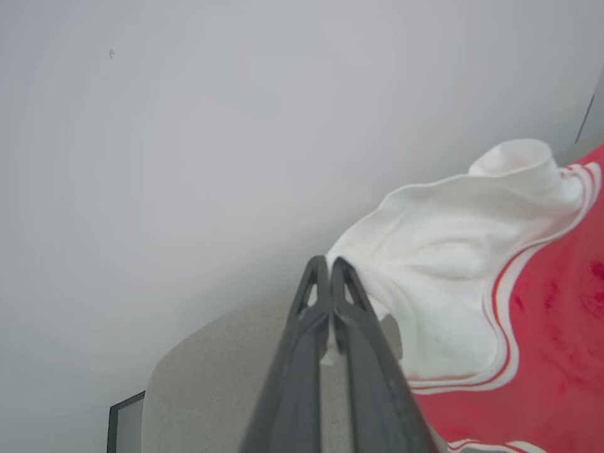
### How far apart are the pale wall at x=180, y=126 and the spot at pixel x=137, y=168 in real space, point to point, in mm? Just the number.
74

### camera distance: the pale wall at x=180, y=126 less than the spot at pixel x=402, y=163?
yes

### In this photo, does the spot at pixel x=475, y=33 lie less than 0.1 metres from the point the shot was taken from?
no

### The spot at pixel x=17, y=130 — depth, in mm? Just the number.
331

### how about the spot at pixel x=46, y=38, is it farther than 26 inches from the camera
no

